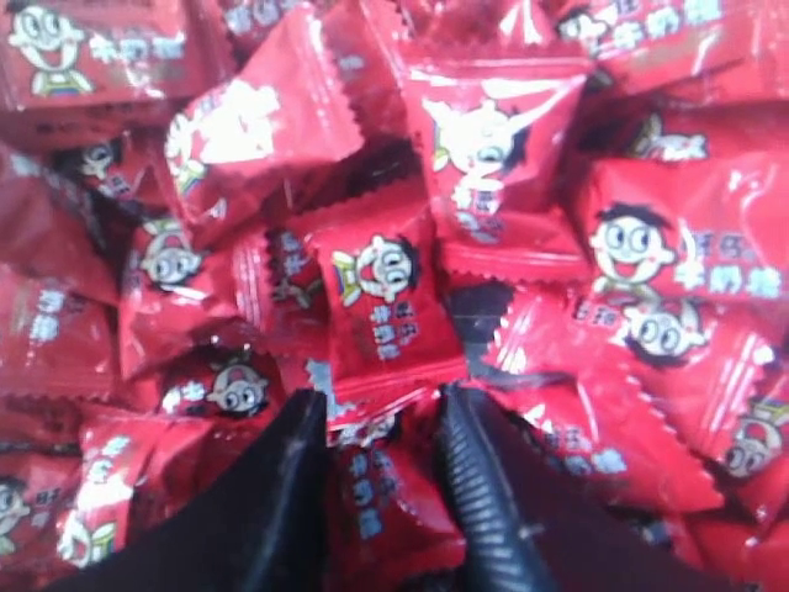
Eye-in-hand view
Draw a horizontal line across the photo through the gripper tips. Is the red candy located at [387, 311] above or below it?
In the photo, the red candy located at [387, 311] is above the gripper tips.
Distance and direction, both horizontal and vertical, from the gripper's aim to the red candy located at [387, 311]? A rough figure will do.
Left: 0 inches, then up: 1 inch.
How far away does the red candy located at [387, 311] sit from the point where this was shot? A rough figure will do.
~5 inches.
